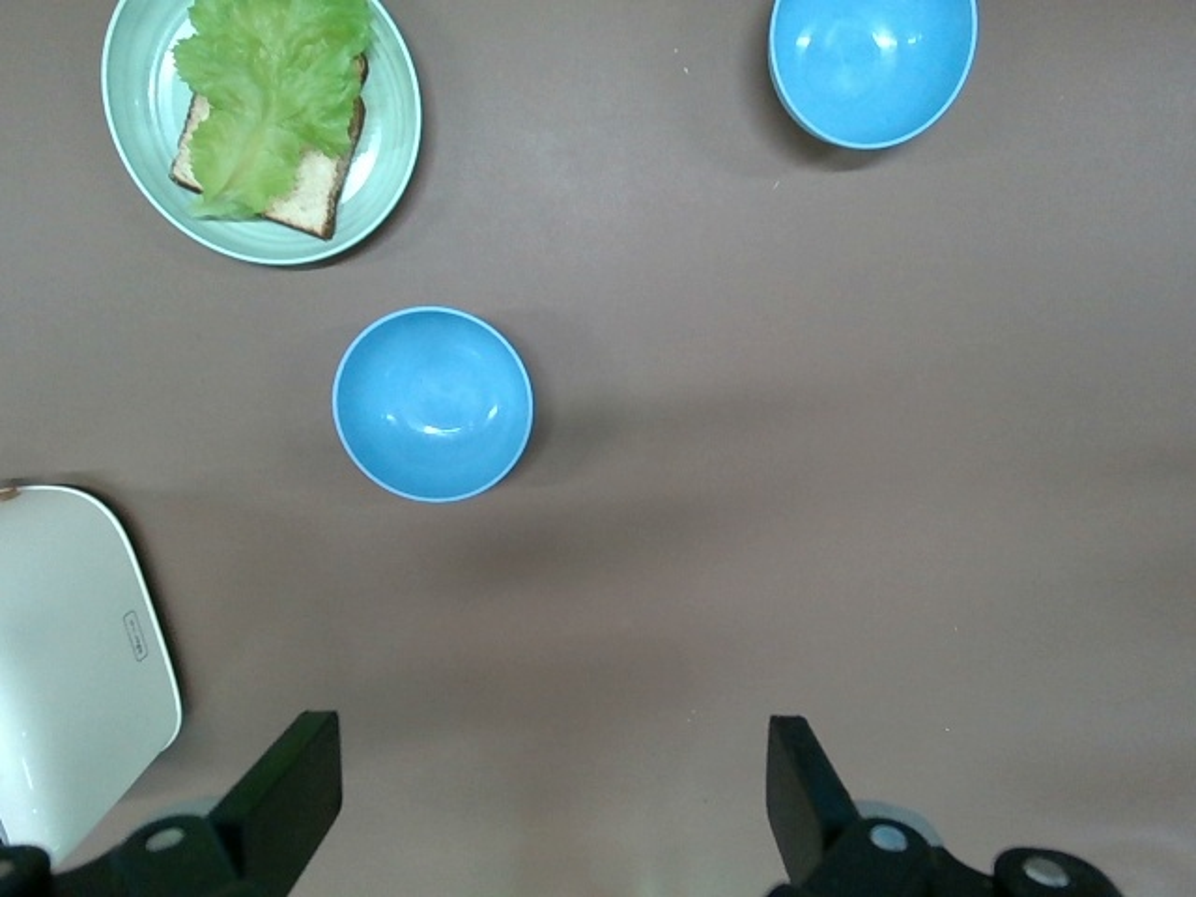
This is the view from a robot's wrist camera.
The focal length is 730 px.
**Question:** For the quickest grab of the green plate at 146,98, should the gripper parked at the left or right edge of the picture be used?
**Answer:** Left

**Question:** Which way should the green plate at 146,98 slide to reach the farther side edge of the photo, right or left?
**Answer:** Right

